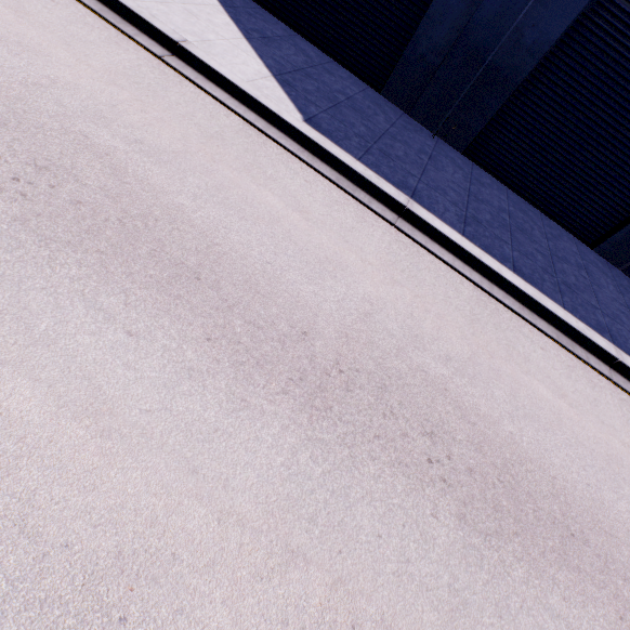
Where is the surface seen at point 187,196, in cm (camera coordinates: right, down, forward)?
(-159, -148, 427)

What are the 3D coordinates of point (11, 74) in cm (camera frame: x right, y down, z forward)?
(-369, -293, 410)

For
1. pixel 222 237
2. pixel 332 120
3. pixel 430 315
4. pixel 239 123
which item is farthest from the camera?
pixel 332 120

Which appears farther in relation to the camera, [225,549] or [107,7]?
[107,7]

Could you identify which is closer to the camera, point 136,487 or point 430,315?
point 136,487

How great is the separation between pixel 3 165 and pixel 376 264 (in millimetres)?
4501

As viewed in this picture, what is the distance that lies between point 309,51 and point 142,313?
954 cm

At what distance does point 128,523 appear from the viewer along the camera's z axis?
2.29 meters

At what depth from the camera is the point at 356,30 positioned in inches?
378

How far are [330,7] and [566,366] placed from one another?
35.7ft

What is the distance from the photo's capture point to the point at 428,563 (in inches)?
120

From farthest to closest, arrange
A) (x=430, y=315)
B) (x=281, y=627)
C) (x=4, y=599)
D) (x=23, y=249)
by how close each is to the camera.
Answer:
(x=430, y=315), (x=23, y=249), (x=281, y=627), (x=4, y=599)

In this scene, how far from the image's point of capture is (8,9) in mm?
4794

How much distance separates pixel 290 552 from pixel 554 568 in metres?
2.91

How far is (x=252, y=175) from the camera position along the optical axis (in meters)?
5.16

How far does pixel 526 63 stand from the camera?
852cm

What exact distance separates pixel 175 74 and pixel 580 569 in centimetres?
887

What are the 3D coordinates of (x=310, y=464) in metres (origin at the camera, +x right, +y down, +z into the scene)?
(-0.04, 1.30, 3.06)

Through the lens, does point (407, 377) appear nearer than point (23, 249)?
No

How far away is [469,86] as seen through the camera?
9062 millimetres

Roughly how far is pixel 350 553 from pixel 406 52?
11.3m

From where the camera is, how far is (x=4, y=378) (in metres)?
2.41

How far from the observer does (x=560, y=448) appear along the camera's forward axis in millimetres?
4748
